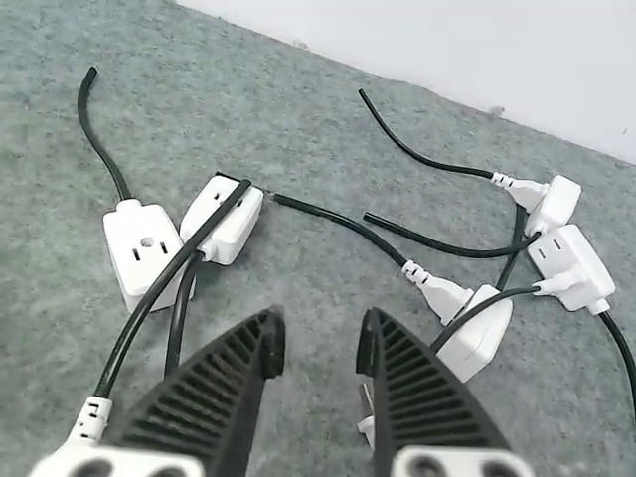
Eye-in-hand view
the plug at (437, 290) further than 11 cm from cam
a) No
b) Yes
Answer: b
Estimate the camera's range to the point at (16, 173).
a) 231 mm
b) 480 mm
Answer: a
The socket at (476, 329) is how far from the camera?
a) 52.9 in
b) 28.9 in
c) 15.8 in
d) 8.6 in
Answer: d
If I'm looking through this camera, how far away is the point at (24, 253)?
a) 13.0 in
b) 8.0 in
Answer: b
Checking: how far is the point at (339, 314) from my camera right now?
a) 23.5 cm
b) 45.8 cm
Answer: a
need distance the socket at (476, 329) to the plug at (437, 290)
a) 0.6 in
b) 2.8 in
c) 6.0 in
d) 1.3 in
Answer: d
